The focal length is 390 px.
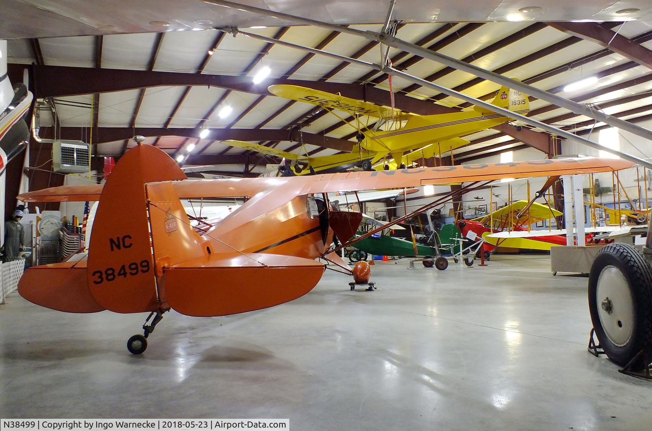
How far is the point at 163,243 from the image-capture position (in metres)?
3.27

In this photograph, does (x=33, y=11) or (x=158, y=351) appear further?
(x=158, y=351)

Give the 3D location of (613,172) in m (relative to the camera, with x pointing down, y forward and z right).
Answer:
(-0.66, 5.99, 4.43)

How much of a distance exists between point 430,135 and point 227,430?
11237mm

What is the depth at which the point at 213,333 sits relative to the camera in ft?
14.8

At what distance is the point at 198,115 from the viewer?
667 inches

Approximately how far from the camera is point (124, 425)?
2305 millimetres

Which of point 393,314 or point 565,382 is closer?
point 565,382

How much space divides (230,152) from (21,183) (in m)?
16.1

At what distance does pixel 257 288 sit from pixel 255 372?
2.64 feet

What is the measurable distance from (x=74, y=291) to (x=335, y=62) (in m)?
11.6

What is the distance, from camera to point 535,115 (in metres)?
17.8

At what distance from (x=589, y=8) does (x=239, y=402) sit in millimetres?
3560

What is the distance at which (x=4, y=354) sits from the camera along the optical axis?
12.5 ft

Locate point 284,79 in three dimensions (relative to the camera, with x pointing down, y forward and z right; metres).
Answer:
(-4.91, 14.01, -1.51)

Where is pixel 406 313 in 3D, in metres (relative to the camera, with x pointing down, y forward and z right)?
(1.37, 5.42, 1.12)

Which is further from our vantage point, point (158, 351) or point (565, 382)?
point (158, 351)

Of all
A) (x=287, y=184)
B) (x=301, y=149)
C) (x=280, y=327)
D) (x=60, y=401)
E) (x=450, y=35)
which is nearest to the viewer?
(x=60, y=401)

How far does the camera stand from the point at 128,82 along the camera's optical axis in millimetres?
11406

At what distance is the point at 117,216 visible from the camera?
3.14 m

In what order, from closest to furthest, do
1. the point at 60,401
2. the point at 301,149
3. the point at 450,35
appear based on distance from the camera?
the point at 60,401
the point at 450,35
the point at 301,149

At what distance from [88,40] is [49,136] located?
22.2 ft

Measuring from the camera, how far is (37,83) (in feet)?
33.8
